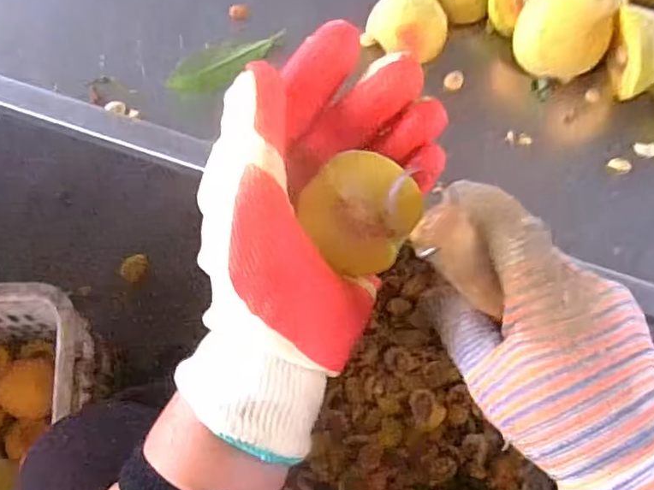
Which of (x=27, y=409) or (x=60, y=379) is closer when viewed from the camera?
(x=60, y=379)

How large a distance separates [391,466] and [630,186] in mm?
404

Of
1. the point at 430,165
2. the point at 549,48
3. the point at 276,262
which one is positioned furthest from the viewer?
the point at 549,48

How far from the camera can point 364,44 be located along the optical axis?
0.49m

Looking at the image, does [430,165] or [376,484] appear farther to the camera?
[376,484]

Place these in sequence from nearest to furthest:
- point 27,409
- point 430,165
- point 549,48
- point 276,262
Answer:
point 276,262 → point 430,165 → point 549,48 → point 27,409

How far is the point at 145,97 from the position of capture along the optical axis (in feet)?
1.54

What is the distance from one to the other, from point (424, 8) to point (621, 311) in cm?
30.0

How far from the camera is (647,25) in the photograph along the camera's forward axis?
453mm

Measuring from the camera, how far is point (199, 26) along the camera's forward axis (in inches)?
19.65

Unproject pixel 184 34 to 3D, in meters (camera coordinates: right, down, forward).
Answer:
(-0.120, -0.169, 0.495)

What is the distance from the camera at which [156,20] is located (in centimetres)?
50.2

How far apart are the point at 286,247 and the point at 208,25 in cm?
30.5

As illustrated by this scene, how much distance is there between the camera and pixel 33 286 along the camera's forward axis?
1.784ft

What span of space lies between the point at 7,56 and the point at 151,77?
117mm

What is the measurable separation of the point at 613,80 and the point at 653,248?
132 mm

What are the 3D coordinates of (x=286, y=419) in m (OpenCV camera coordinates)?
(-0.020, 0.081, 0.263)

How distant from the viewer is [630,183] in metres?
0.48

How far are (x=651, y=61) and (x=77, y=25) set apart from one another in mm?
436

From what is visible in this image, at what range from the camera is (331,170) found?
11.60 inches

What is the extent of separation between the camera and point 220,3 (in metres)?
0.51

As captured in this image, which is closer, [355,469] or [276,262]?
[276,262]

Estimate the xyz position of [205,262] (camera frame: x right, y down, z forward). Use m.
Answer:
(-0.059, 0.009, 0.279)
